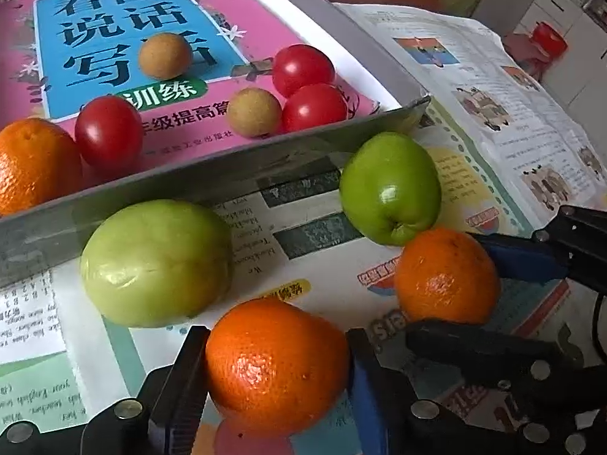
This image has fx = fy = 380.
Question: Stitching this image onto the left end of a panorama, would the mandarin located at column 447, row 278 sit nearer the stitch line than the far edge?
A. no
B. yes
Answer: B.

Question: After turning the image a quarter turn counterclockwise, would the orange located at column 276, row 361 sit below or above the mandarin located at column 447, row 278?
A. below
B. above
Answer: A.

